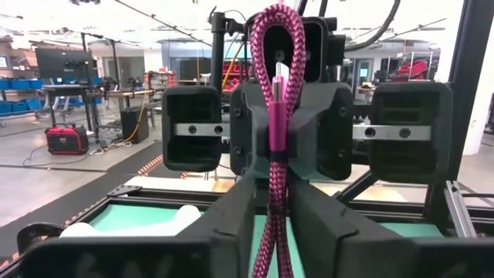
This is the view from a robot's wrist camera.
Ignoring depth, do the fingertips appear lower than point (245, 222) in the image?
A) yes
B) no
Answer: B)
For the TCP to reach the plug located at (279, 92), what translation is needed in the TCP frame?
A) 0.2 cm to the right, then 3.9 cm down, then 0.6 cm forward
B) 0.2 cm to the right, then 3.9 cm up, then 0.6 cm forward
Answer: B)
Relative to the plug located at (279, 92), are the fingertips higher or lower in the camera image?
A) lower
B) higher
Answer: A)
